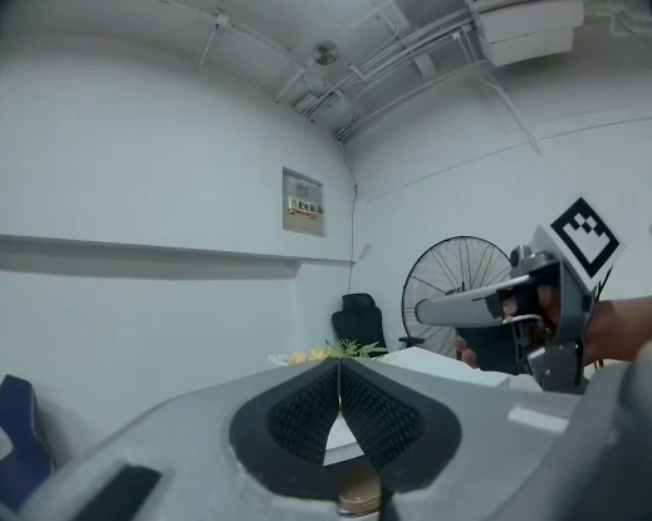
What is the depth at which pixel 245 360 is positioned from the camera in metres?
1.15

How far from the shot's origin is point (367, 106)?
5.883ft

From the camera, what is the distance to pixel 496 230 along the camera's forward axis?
109.7cm

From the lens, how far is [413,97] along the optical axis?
62.13 inches

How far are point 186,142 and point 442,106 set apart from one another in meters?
2.19

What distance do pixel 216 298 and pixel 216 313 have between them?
9.6cm

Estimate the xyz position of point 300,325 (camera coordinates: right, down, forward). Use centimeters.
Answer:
(-20.3, 51.8, 145.3)

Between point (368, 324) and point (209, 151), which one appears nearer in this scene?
point (209, 151)

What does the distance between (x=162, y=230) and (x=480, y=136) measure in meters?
2.36

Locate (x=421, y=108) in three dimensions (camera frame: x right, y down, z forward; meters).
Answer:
(0.956, -1.588, 1.528)

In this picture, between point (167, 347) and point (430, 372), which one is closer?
point (430, 372)

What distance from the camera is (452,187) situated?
4.425ft

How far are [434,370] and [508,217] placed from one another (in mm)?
1419

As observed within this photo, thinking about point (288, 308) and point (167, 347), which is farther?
point (288, 308)

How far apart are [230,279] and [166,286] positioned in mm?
398

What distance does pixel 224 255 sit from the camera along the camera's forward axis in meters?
1.17

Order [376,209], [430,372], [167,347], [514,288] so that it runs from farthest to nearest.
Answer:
[376,209]
[167,347]
[430,372]
[514,288]

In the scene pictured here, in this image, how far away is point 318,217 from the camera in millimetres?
1684

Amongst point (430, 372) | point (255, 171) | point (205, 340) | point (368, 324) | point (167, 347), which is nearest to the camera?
point (430, 372)

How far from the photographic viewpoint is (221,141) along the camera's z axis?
1.13 metres

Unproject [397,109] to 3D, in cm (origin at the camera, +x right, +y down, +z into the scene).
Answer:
(77.1, -169.8, 172.5)

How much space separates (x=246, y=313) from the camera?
122.8 cm

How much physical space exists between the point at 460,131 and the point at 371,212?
3.824 ft
